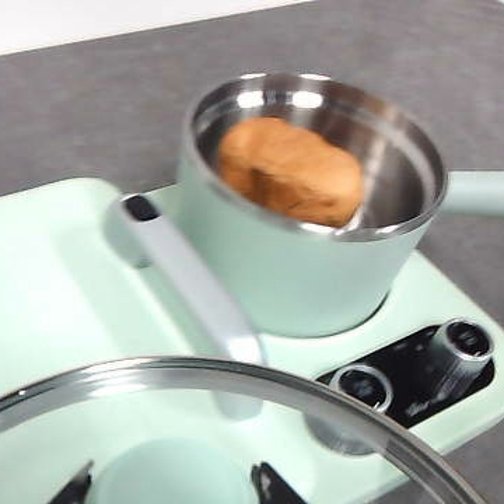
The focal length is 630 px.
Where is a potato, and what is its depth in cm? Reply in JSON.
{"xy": [289, 168], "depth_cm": 37.8}
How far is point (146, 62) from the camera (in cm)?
69.2
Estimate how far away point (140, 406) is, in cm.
19.3
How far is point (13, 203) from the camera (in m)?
0.399
